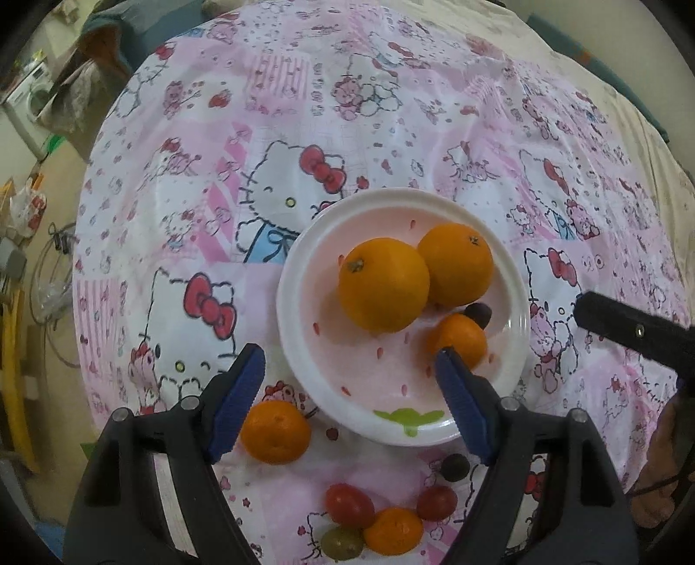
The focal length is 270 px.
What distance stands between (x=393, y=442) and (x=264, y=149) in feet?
0.88

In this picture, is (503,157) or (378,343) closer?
(378,343)

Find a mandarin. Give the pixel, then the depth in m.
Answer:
[276,430], 0.134 m

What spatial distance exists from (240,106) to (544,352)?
1.303 feet

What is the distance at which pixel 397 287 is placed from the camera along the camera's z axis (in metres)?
0.15

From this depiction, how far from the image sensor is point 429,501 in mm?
135

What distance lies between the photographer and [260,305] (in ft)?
0.59

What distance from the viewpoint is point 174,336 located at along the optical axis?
149 mm

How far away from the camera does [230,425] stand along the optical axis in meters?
0.07

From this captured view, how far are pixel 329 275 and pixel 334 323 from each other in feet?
0.12

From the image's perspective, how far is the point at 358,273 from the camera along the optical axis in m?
0.16

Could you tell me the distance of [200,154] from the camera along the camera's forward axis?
20.8 centimetres

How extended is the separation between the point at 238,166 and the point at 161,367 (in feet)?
0.59

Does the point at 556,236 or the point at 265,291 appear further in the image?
the point at 556,236

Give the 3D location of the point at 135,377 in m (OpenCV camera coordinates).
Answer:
(-0.158, 0.073, 0.141)

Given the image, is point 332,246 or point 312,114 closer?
point 332,246

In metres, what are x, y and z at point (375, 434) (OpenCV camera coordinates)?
(0.017, 0.095, 0.144)

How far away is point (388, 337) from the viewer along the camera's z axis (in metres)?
0.20

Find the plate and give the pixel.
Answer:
(303, 277)
